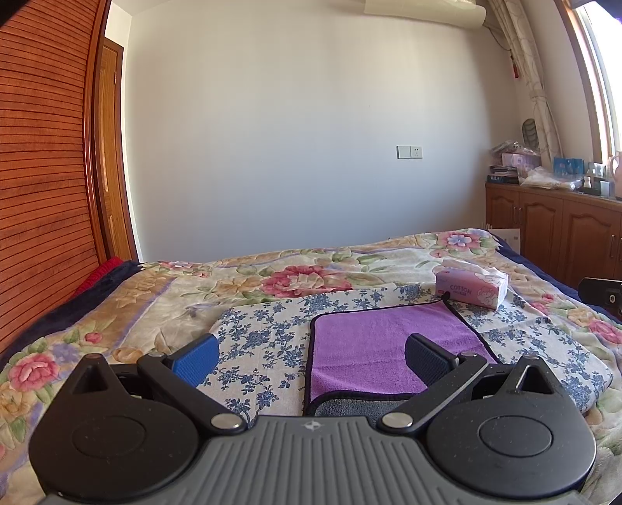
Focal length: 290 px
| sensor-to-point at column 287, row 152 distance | 169 cm. |
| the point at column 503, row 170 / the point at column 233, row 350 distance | 192 cm. |
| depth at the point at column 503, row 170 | 154 cm. |
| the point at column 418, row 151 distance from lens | 169 cm. |
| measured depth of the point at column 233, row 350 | 48 cm. |
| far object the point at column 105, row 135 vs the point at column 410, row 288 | The point at column 105, row 135. |
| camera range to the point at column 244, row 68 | 150 cm. |
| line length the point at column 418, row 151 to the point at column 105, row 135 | 208 cm. |
